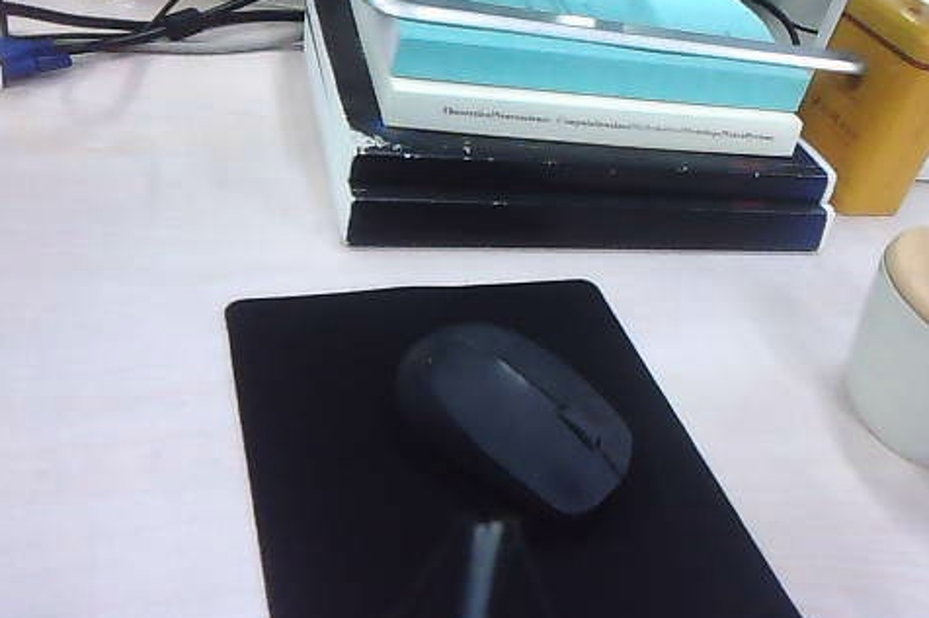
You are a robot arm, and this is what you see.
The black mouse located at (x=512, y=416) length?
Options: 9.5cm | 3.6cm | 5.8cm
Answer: 9.5cm
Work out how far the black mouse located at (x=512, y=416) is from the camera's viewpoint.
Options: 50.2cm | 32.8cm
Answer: 32.8cm
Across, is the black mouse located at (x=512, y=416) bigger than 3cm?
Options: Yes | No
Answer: Yes
